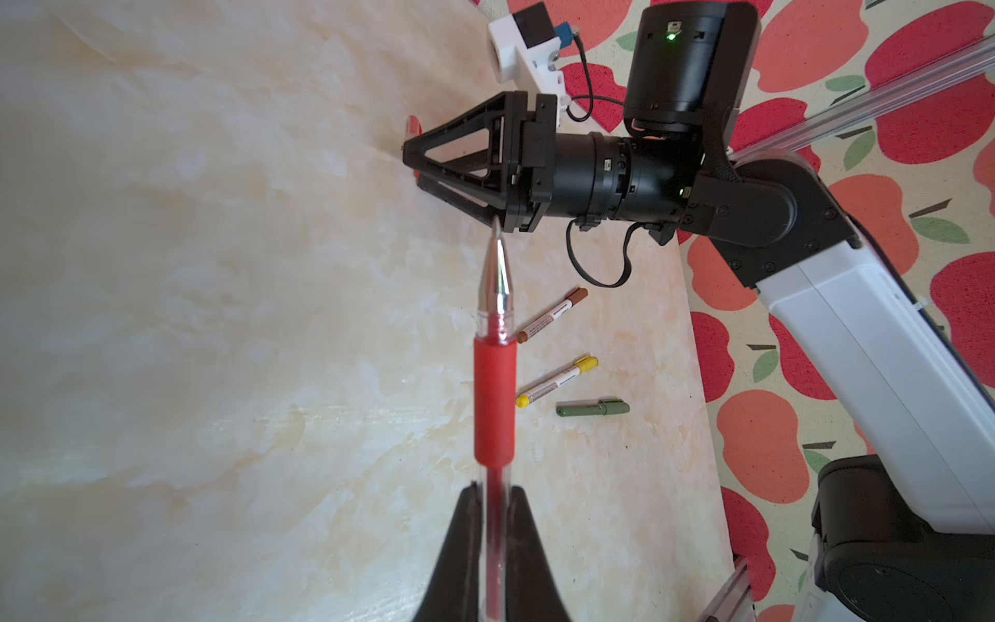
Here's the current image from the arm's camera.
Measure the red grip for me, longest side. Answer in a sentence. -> The physical length of the red grip comes to roughly 2.8 centimeters.
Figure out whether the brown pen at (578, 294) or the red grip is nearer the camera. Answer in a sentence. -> Depth-wise, of the red grip and the brown pen at (578, 294), the nearer is the red grip.
